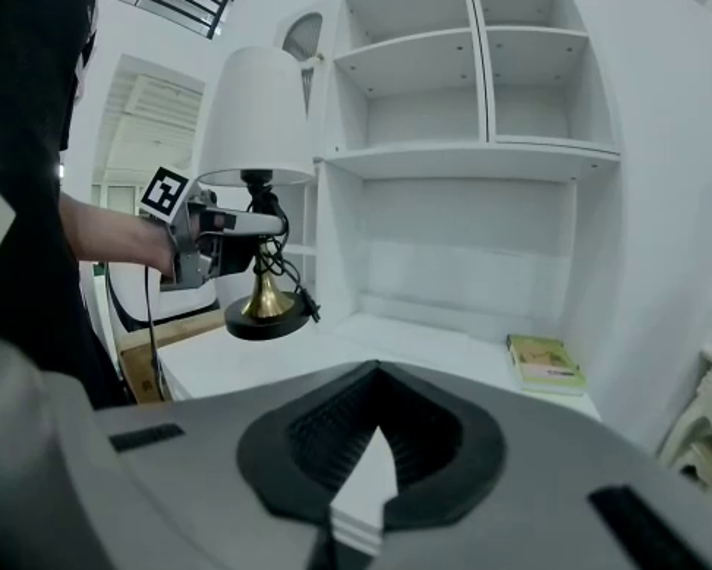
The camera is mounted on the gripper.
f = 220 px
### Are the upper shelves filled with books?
No, the upper shelves are empty.

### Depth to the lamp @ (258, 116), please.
approximately 8.2 in

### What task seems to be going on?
Moving a table lamp at a desk.

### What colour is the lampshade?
White.

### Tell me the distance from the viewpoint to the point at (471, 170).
approximately 19.4 in

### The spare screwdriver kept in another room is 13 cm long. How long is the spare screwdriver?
13 cm.

